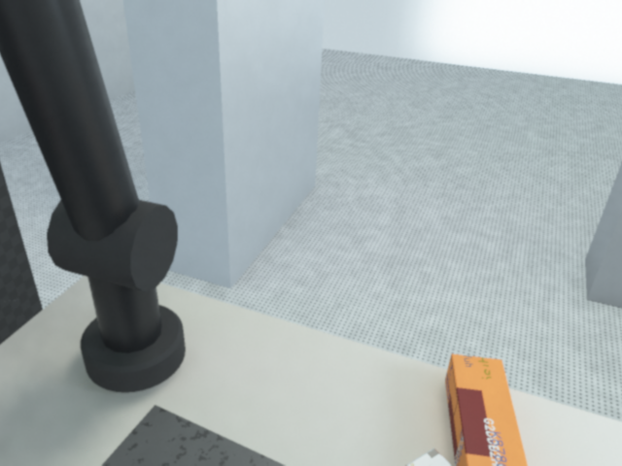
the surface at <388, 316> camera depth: 74 inches
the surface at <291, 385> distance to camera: 21 inches
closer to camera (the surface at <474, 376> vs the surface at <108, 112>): The surface at <108, 112>
